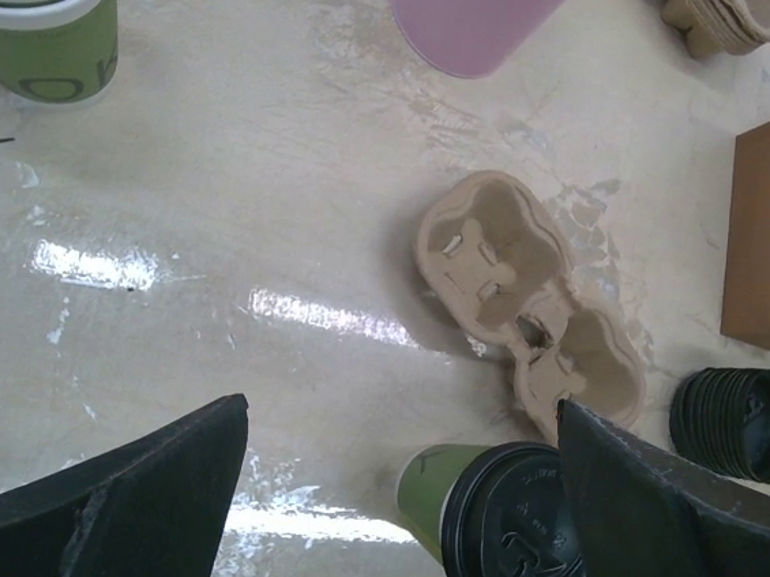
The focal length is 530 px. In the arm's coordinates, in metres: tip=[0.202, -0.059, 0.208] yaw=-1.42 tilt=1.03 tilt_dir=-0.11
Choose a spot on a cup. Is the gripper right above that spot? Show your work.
Cup: at (53, 44)
Going straight down, the gripper lands at: (287, 400)
Offset right in the image: about -0.118 m
Offset up in the image: about 0.154 m
Image right, in the arm's axes = (cos(yaw), sin(yaw)) = (cos(-1.42), sin(-1.42)) = (0.150, -0.989)
Image up, in the arm's axes = (-sin(yaw), cos(yaw)) = (0.989, 0.150)
Move = offset right * image right + offset up * image up = -0.118 * (0.150, -0.989) + 0.154 * (0.989, 0.150) = (0.135, 0.140) m
Target = tip + move = (0.202, -0.059) + (0.135, 0.140) = (0.337, 0.081) m
Distance to move = sqrt(0.135^2 + 0.140^2) = 0.194 m
Lined up (within 0.02 m)? 0.194 >= 0.02, so no
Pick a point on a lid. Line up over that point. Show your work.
Lid: at (510, 542)
Going straight down, the gripper lands at: (287, 400)
Offset right in the image: about 0.087 m
Offset up in the image: about -0.066 m
Image right, in the arm's axes = (cos(yaw), sin(yaw)) = (cos(-1.42), sin(-1.42)) = (0.150, -0.989)
Image up, in the arm's axes = (-sin(yaw), cos(yaw)) = (0.989, 0.150)
Move = offset right * image right + offset up * image up = 0.087 * (0.150, -0.989) + (-0.066) * (0.989, 0.150) = (-0.052, -0.096) m
Target = tip + move = (0.202, -0.059) + (-0.052, -0.096) = (0.150, -0.155) m
Distance to move = sqrt((-0.052)^2 + (-0.096)^2) = 0.109 m
Lined up before the move (within 0.02 m)? 0.109 >= 0.02, so no
